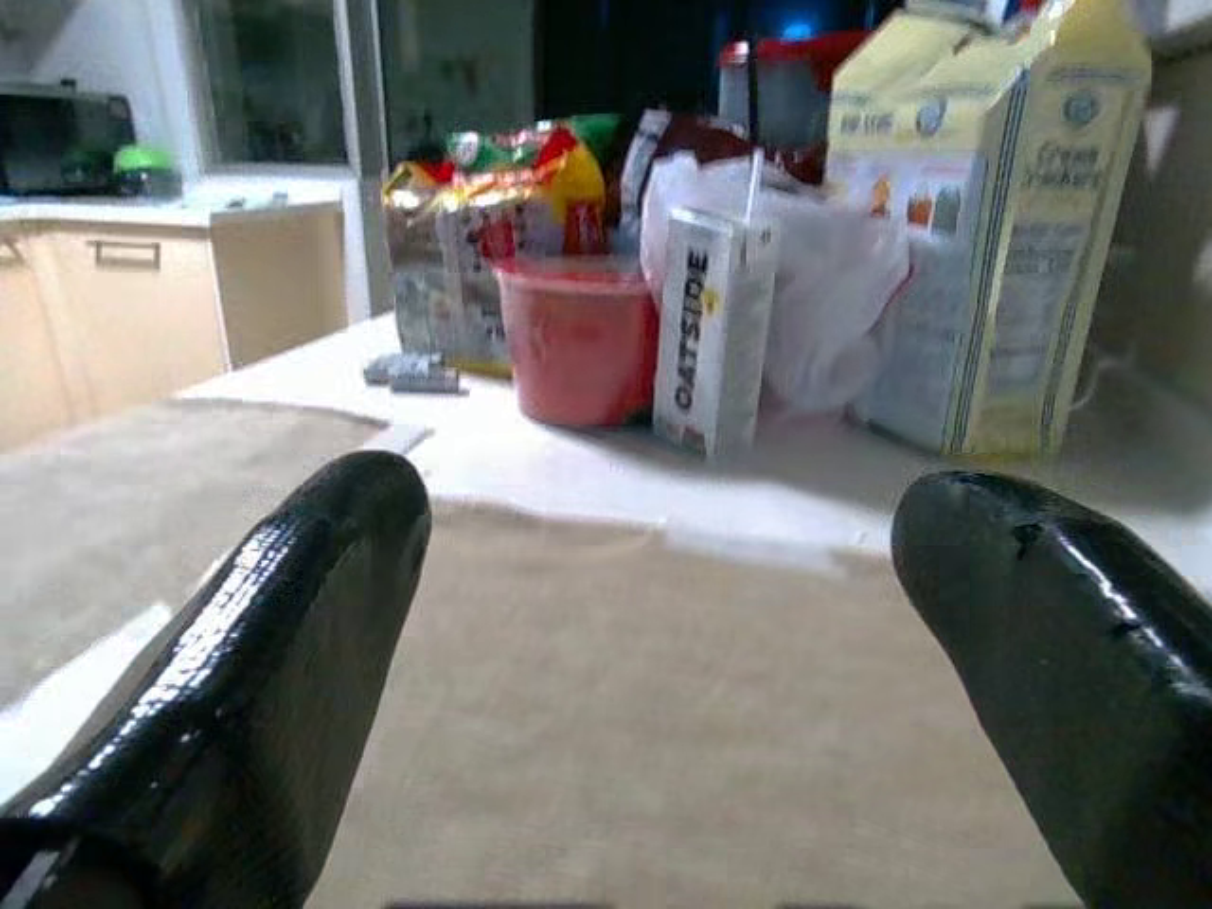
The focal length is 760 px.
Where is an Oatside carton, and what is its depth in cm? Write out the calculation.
Pixel: (709, 330)
Opposite edges: (701, 452), (724, 215)
Span in the image = sqrt((724 - 701)**2 + (452 - 215)**2) = 238 px
Physical span ~ 11.7 cm
Depth = focal length * physical span / span in the image = 760 * 11.7 / 238 = 37.4 cm
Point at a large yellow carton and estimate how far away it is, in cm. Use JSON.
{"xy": [985, 226], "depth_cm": 34.5}
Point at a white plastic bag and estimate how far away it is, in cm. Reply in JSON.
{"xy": [826, 286], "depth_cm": 36.5}
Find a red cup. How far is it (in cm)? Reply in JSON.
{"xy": [578, 341], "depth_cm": 40.4}
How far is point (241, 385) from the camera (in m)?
0.489
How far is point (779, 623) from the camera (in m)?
0.247
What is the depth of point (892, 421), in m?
0.407
